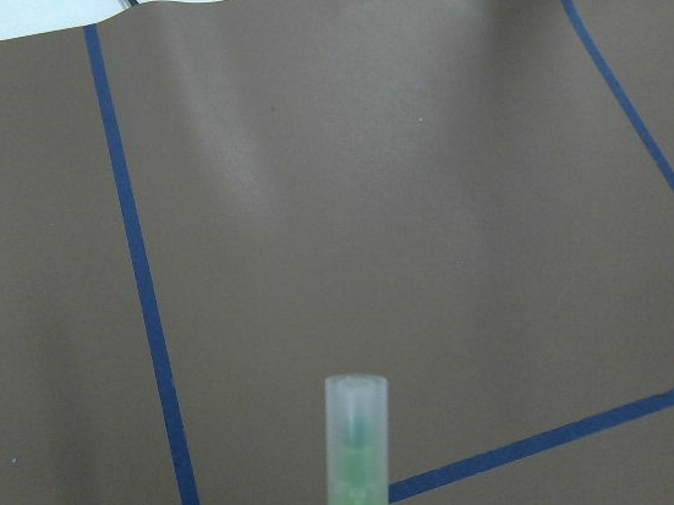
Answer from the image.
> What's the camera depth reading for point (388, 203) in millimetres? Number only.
415
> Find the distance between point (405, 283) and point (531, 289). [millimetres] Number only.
88
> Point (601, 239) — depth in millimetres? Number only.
419
